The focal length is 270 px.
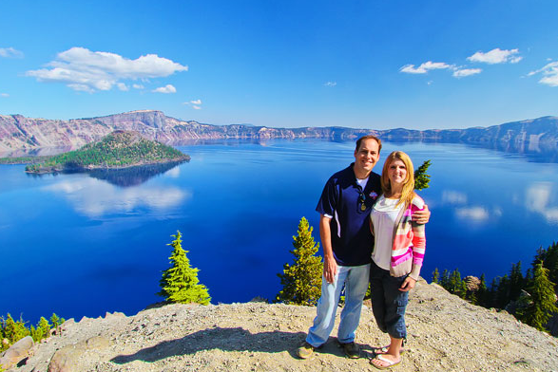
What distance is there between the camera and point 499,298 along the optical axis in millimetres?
34561

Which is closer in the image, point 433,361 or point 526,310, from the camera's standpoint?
point 433,361

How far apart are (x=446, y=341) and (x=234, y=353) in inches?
186

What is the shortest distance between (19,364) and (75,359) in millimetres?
11483

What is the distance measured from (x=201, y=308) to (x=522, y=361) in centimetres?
983

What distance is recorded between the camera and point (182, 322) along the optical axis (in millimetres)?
8919

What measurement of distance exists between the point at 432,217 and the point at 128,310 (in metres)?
64.8

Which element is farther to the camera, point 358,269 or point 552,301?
point 552,301

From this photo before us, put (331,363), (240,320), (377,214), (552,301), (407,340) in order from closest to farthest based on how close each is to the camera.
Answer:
(377,214), (331,363), (407,340), (240,320), (552,301)

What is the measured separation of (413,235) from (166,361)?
5.72m

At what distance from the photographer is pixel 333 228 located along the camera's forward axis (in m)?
4.31

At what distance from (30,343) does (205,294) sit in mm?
12808

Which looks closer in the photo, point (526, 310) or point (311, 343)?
point (311, 343)

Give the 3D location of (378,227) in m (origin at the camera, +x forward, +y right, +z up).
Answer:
(3.99, 1.52, -0.64)

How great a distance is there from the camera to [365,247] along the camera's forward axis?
4230 millimetres

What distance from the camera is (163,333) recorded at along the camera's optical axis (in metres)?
8.22

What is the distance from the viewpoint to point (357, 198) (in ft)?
13.5

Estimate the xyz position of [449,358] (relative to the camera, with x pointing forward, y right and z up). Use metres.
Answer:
(5.31, 3.40, -3.45)

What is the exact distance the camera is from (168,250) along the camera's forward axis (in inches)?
2224

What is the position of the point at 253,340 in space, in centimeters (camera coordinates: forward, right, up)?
(609, -54, -343)

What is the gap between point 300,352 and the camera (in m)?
4.88

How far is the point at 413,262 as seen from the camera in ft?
13.2

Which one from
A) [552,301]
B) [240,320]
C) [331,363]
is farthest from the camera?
[552,301]
